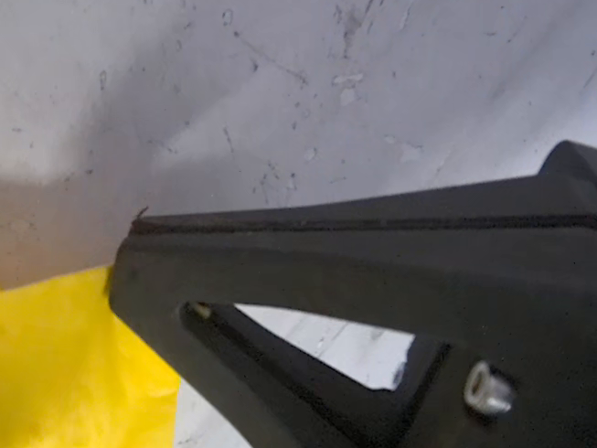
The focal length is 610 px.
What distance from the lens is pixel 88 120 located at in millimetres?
124

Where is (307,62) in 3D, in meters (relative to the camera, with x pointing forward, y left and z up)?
(0.166, -0.001, 0.038)

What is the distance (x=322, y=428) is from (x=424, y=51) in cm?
11.5

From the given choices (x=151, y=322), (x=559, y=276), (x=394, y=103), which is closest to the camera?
(x=559, y=276)

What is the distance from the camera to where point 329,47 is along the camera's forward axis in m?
0.170

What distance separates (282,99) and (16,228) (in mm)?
75

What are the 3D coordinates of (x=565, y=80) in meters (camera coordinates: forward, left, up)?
(0.259, -0.087, 0.046)

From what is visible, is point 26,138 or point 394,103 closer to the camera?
point 26,138

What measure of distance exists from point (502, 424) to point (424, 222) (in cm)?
3.1

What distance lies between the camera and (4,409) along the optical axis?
100mm

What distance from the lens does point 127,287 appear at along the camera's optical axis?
11.5 centimetres

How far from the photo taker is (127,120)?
131 millimetres

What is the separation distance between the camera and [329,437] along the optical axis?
0.121 m

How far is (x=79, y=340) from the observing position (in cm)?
11.2

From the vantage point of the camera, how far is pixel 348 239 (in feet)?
0.353

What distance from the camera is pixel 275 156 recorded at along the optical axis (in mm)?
167

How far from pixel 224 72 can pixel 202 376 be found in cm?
6.7

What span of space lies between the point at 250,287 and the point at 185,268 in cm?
1.2

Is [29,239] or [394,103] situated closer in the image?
[29,239]

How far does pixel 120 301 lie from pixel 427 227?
0.182ft

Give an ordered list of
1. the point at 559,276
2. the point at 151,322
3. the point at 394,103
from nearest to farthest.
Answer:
the point at 559,276 < the point at 151,322 < the point at 394,103

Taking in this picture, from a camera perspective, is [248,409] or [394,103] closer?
[248,409]

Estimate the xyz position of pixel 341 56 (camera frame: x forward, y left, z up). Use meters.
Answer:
(0.174, -0.009, 0.041)
